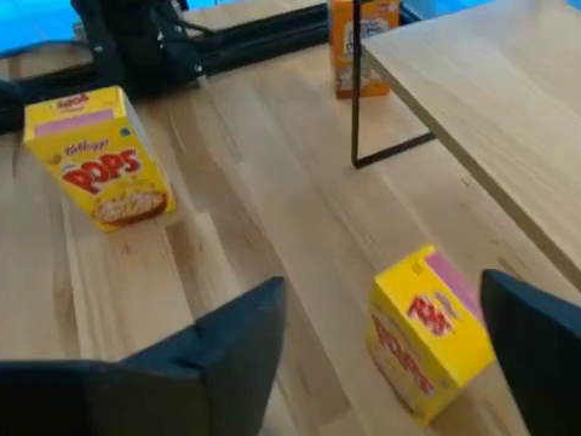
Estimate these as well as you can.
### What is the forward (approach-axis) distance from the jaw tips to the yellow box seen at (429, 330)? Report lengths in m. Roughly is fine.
About 0.07 m

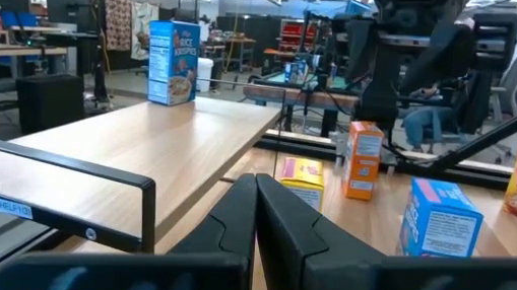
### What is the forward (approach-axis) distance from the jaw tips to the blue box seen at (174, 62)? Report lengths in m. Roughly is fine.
About 0.39 m

